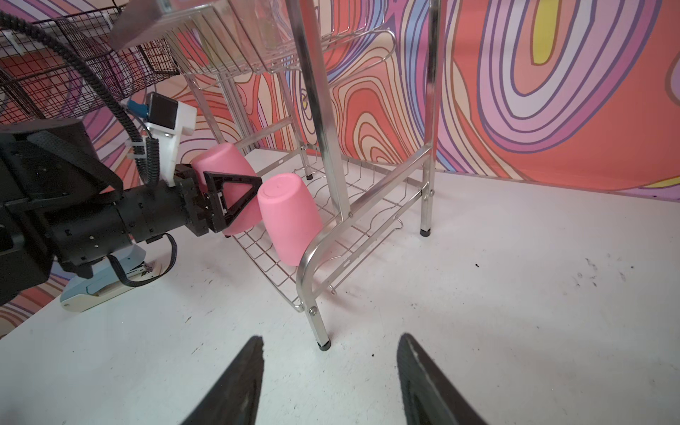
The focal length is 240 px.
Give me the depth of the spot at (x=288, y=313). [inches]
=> 13.6
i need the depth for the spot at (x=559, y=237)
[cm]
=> 34.1
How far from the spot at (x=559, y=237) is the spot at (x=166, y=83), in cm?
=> 87.3
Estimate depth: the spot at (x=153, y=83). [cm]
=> 58.2
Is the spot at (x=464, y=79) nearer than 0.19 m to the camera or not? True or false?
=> False
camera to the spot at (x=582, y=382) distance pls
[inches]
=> 8.9
